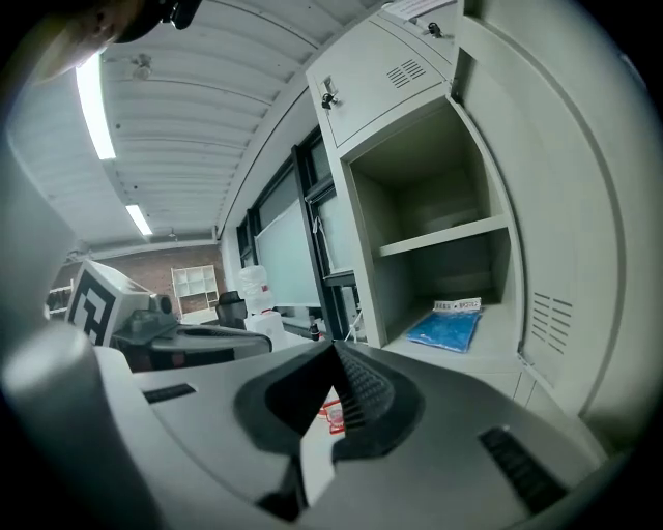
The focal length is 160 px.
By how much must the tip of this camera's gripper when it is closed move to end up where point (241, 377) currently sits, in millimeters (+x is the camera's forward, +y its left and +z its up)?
(-58, 29, 8)

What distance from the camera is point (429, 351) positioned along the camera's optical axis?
0.791 ft

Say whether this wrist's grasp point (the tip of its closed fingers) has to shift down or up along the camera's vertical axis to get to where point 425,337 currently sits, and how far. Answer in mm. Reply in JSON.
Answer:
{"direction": "down", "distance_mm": 95}

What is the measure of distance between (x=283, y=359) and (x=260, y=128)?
2234 millimetres

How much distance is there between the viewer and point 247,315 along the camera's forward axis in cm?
209.2

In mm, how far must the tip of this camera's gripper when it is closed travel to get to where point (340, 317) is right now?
1520

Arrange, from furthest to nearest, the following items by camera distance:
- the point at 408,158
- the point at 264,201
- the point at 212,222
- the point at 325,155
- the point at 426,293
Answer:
the point at 212,222, the point at 264,201, the point at 325,155, the point at 426,293, the point at 408,158

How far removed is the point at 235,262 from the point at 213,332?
3.76 metres

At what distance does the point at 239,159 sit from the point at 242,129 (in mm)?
541

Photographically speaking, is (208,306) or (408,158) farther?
(208,306)

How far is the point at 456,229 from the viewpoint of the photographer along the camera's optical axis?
0.23m

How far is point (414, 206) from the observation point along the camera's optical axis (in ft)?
1.91

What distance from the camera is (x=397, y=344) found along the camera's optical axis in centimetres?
29.9

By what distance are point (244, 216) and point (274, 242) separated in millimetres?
1472

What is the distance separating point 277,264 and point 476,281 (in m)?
2.24

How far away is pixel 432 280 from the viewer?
0.57 metres

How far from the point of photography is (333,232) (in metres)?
1.40

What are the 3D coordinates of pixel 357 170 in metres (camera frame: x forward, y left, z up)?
(0.384, -0.063, 0.254)

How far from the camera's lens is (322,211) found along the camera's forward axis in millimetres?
1453

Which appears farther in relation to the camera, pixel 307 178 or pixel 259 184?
pixel 259 184

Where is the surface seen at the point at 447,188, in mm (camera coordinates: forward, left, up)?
(482, -423, 284)

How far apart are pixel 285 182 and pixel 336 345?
229.6 centimetres

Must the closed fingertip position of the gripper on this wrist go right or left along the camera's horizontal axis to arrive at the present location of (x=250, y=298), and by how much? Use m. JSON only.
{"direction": "left", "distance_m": 0.792}

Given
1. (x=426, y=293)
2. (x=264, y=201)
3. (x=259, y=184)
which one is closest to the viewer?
(x=426, y=293)

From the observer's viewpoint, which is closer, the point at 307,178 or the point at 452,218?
the point at 452,218

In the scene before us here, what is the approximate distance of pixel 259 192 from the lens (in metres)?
2.32

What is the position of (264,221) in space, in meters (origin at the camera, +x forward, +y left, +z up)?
(2.555, 1.223, 0.757)
